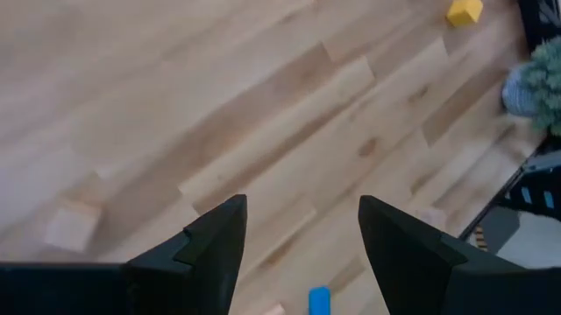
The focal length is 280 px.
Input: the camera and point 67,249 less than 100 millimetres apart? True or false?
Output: False.
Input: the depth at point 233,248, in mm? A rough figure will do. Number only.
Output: 84
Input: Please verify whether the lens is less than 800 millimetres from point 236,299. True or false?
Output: True.
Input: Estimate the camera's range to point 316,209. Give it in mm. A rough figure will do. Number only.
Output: 358
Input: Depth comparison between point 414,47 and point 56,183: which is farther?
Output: point 414,47
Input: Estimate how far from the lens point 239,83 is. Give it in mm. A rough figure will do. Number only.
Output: 299
